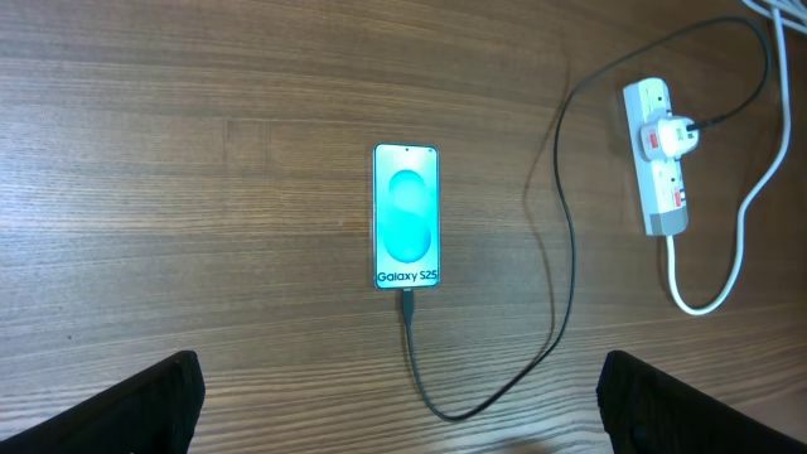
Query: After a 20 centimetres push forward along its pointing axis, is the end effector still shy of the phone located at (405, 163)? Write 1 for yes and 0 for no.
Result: 1
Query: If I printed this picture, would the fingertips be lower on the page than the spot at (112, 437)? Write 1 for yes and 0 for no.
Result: 0
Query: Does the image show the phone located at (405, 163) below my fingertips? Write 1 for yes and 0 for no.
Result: 0
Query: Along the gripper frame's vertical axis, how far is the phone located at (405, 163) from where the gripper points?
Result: down by 5.3 centimetres
